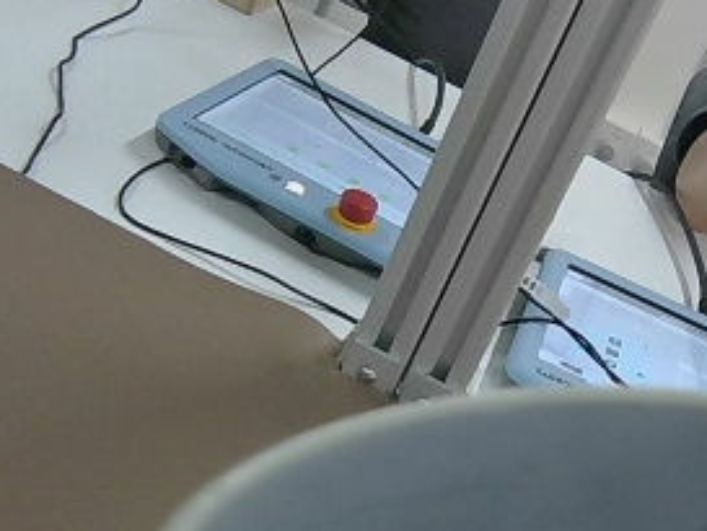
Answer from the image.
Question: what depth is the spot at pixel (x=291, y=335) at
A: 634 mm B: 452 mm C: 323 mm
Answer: A

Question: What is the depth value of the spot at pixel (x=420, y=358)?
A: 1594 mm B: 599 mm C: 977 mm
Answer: B

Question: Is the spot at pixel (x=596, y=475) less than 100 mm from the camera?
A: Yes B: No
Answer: B

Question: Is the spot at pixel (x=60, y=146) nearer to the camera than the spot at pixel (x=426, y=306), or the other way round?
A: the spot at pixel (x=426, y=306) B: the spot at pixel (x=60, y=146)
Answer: A

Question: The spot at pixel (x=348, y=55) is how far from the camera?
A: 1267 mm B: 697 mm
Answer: A

